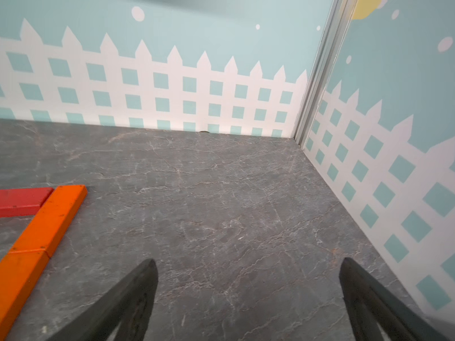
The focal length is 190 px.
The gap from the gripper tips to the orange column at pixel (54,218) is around 240 mm.
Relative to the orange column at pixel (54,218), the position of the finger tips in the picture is lower.
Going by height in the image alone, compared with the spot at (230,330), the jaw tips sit higher.
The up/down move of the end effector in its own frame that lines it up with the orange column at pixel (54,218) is 53 mm down.
